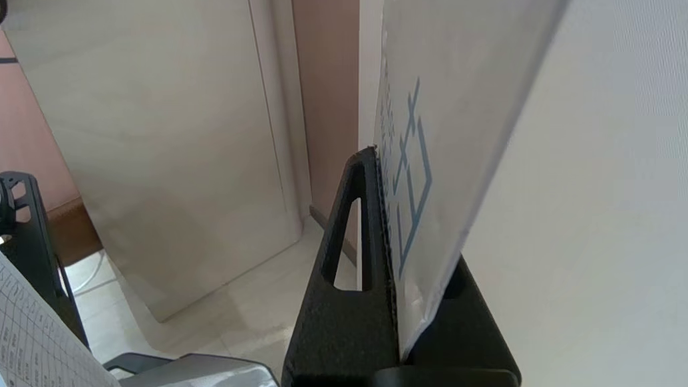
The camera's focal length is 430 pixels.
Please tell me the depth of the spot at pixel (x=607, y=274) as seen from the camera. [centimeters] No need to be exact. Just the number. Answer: 33
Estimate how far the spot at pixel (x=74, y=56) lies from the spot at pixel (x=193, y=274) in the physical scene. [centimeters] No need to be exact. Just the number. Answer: 62
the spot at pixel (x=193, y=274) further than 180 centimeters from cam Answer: Nope.
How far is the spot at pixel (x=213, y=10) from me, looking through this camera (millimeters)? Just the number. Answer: 686
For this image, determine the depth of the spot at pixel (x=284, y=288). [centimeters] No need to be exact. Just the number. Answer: 117
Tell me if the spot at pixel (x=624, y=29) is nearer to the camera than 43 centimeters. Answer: Yep.
